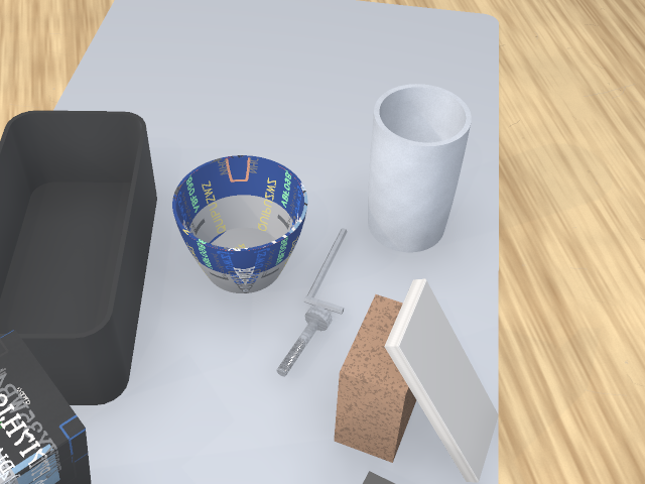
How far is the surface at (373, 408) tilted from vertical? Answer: 0 degrees.
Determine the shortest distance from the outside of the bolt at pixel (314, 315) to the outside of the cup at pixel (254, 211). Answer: 2.8 cm.
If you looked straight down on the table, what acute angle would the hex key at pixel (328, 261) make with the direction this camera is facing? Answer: 19 degrees.
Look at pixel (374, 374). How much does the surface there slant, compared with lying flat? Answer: 0 degrees.
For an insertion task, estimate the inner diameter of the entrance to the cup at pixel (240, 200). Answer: 7.0 cm.
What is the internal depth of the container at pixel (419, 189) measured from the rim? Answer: 8.5 cm.
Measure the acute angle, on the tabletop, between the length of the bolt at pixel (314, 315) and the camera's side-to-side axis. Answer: 62 degrees.
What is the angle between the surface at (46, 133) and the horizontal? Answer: 90 degrees.
